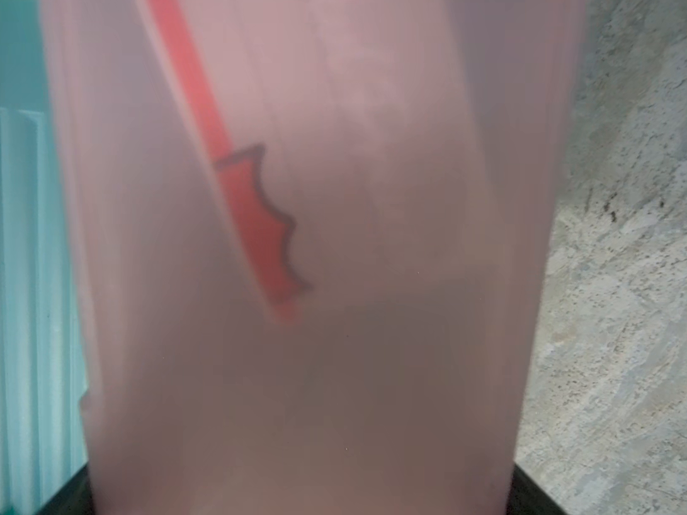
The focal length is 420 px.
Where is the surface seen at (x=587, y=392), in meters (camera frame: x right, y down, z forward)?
(0.095, 0.050, 0.188)

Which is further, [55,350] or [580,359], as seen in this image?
[580,359]

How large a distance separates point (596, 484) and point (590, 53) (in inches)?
6.35

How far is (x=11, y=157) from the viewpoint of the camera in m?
0.138

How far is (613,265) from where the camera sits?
0.574ft

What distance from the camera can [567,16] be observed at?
0.148 m

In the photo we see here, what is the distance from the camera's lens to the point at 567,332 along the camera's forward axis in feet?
0.589

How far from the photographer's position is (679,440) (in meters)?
0.196

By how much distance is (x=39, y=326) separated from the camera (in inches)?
6.14

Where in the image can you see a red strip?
[196, 77]

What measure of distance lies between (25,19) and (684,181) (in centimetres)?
23.8

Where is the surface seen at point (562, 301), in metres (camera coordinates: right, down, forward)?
(0.081, 0.015, 0.176)

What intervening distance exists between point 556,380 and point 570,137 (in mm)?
88

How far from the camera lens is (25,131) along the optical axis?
0.450 ft

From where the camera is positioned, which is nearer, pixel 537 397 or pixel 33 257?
pixel 33 257

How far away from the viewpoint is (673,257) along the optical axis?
0.176 meters

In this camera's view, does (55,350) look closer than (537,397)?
Yes

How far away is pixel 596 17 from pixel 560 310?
0.097 m
